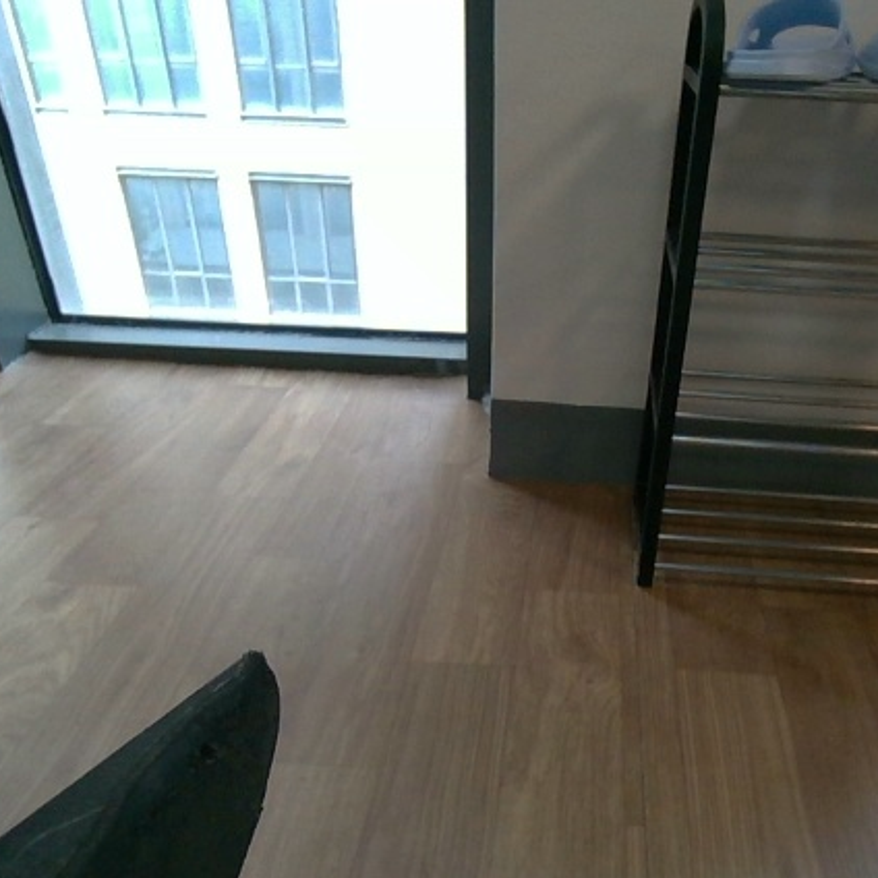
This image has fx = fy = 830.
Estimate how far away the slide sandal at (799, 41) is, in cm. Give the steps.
True span: about 9.3 cm
Edge pixels: (740, 41), (852, 41)
Span in the image = 852 - 740 = 112 px
Depth = focal length * true span / span in the image = 830 * 9.3 / 112 = 68.9 cm
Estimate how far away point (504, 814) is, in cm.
69.7
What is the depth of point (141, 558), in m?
0.994
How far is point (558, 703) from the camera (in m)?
0.802
